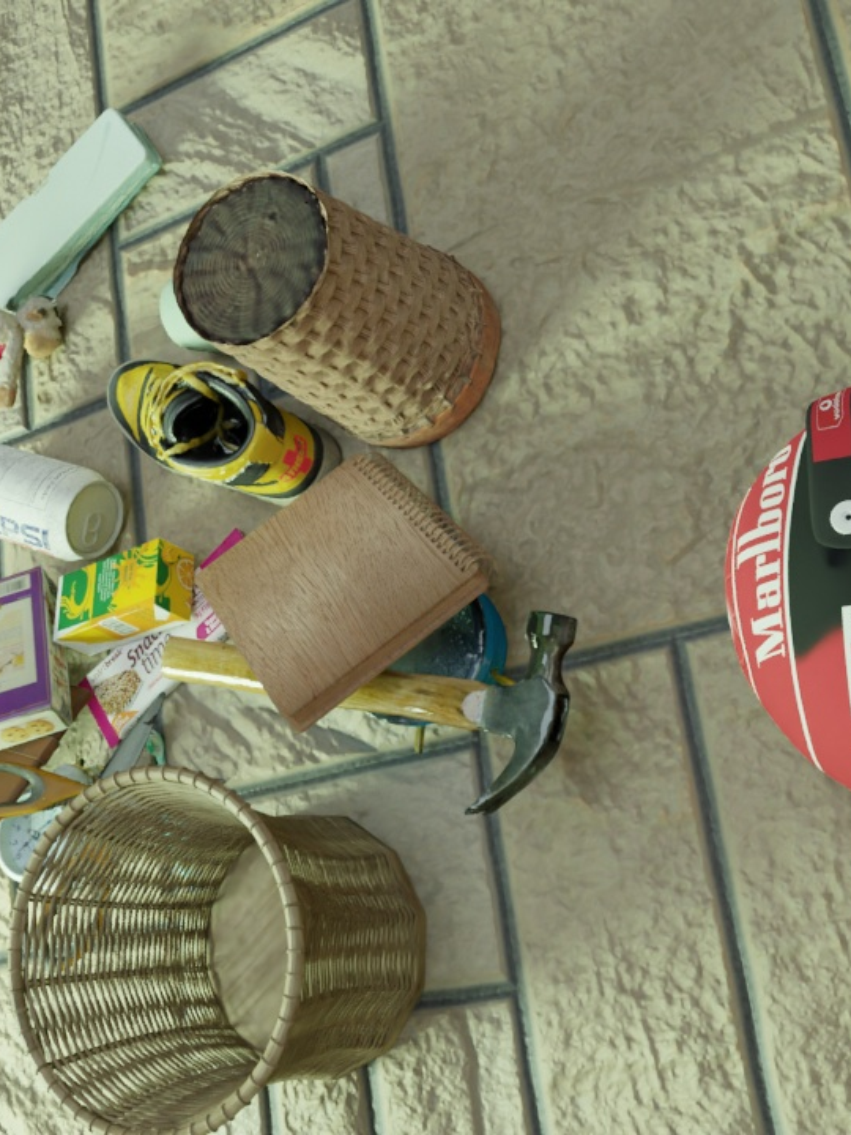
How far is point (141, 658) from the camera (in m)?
1.15
